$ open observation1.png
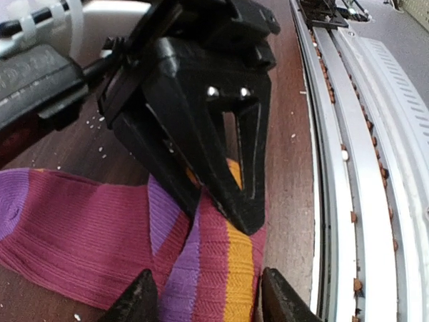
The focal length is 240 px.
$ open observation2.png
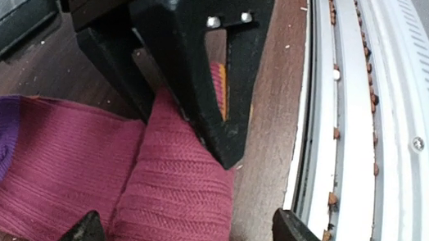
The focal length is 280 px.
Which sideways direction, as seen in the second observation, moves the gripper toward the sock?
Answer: left
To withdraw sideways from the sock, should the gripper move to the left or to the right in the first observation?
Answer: right
